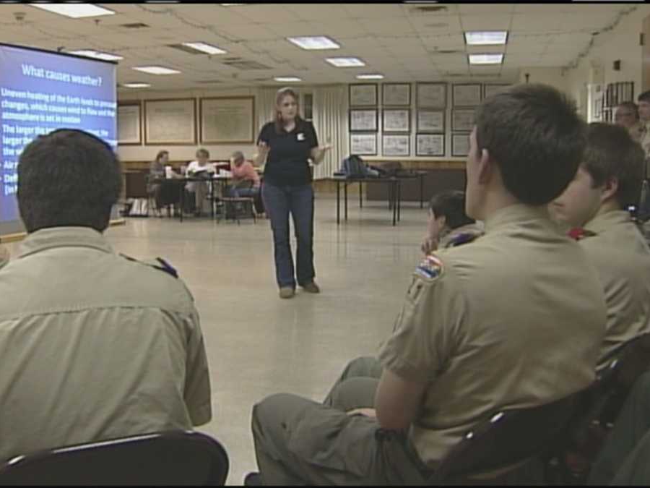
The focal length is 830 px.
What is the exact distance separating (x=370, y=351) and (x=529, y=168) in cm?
304

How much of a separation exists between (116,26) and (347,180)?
4650 millimetres

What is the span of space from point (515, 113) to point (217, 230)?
956 centimetres

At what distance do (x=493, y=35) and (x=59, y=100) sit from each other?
19.6ft

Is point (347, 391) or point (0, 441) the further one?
point (347, 391)

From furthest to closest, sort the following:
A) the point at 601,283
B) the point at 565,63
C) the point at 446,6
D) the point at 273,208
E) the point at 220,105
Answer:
the point at 220,105 → the point at 565,63 → the point at 446,6 → the point at 273,208 → the point at 601,283

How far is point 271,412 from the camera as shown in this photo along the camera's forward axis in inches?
72.1

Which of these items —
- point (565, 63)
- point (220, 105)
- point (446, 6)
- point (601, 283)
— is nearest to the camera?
point (601, 283)

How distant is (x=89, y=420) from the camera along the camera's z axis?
4.52 ft

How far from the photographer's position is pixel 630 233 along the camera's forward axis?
6.94 ft

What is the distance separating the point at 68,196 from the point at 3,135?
5.51 meters

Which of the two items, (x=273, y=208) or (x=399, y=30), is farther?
(x=399, y=30)

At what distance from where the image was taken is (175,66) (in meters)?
14.2

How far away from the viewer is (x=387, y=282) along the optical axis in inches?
264

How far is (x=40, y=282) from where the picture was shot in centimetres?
140

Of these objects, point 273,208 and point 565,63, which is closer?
point 273,208

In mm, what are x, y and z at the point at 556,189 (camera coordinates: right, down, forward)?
(425, -100, 1554)

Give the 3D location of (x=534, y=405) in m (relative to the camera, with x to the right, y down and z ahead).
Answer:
(0.37, 0.28, 1.48)

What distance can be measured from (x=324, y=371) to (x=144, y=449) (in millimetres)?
2806

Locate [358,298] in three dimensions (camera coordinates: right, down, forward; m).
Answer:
(0.24, 0.39, 5.98)

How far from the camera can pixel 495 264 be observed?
1.45m

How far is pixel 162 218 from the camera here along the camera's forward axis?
42.8 feet

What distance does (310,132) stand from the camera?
231 inches
